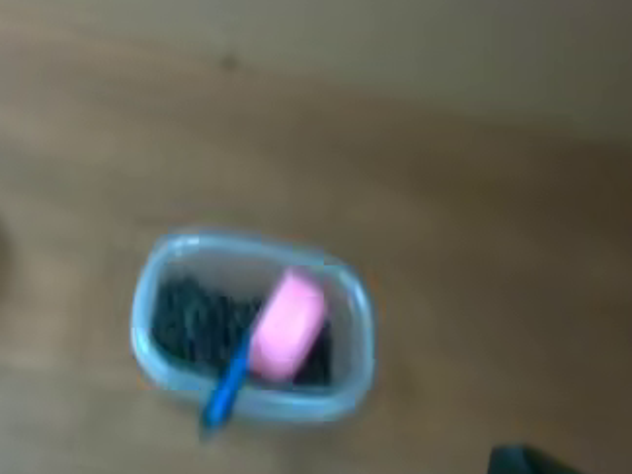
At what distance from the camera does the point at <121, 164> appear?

55.1 centimetres

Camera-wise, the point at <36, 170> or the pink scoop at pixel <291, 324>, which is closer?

the pink scoop at pixel <291, 324>

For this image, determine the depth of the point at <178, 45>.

66.7 centimetres

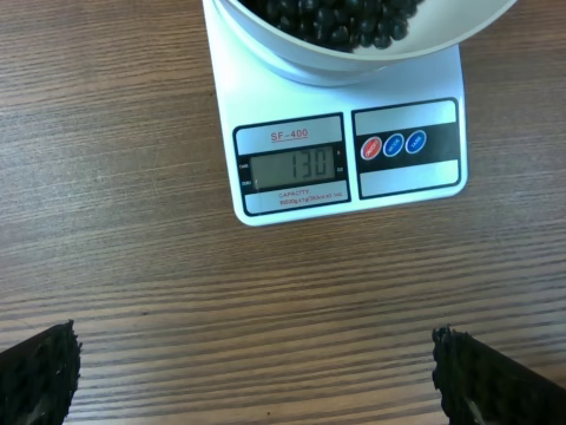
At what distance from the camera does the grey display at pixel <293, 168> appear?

23.8 centimetres

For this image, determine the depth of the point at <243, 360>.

26.1 centimetres

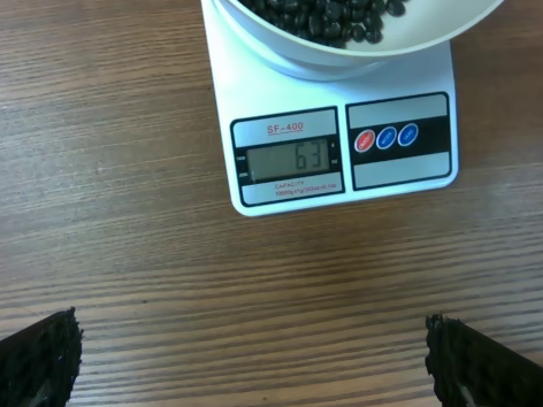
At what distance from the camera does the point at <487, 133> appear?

26.8 centimetres

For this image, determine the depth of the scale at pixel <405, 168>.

24.6 centimetres

